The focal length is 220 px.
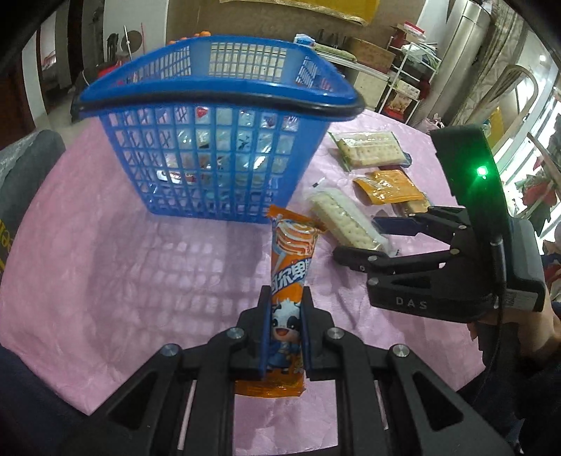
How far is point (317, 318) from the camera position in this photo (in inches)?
3.49

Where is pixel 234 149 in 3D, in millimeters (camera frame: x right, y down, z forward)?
(-29, -50, 114)

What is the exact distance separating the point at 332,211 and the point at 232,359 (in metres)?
0.163

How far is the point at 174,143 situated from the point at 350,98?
0.323 feet

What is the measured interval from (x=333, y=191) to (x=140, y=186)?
0.184m

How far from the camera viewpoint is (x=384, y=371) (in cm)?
6.0

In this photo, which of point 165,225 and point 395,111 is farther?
point 395,111

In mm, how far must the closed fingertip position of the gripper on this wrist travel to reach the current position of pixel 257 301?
36

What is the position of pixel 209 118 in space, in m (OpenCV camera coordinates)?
(-0.038, -0.060, 0.092)

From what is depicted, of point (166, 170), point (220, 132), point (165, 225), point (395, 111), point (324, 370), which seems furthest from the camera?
point (395, 111)

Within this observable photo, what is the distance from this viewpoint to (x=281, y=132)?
0.104 meters

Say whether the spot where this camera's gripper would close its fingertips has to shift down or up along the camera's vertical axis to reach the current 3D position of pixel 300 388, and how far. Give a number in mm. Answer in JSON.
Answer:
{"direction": "down", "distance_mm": 39}

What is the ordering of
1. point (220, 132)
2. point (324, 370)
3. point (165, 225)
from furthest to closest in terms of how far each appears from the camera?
1. point (165, 225)
2. point (220, 132)
3. point (324, 370)

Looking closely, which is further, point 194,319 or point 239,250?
point 239,250

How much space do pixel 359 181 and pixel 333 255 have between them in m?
0.111

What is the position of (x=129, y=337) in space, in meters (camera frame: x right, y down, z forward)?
(-0.115, 0.075, 0.115)

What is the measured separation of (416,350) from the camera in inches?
6.09

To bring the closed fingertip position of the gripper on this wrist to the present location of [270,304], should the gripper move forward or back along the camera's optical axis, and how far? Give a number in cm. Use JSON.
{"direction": "back", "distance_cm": 3.2}

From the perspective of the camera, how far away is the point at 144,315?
12.8cm

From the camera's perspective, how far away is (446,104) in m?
1.203

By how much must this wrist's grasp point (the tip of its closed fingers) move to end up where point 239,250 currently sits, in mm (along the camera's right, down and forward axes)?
(-37, -23, 45)

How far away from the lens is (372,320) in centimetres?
16.6

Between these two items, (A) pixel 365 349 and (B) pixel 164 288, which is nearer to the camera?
(A) pixel 365 349

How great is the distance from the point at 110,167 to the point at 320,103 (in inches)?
10.32

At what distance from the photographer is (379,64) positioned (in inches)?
44.20

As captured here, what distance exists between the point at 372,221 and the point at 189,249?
17.8 cm

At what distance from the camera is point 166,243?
16.3 centimetres
